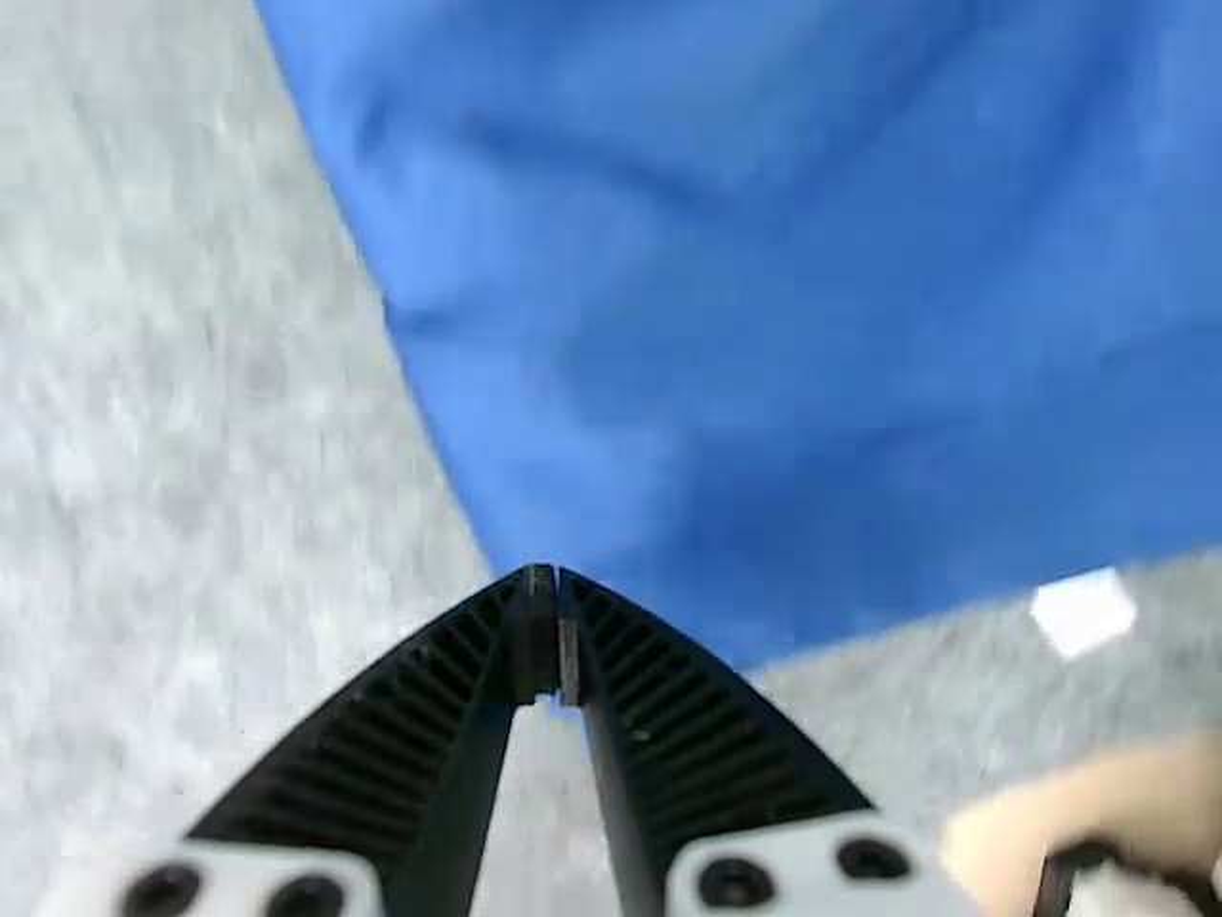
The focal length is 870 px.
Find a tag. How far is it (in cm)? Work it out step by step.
Position in the image: (1083, 612)
Edge pixels: (1039, 632), (1126, 588)
Size in the image = sqrt((1126 - 1039)^2 + (632 - 588)^2) = 97 px
Physical size: about 2.0 cm
Distance = focal length * physical size / size in the image = 870 * 2.0 / 97 = 17.9 cm
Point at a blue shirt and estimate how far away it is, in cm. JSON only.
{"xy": [802, 287], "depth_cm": 16.0}
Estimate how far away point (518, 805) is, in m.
0.208
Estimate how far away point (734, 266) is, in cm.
15.8
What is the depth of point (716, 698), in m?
0.098
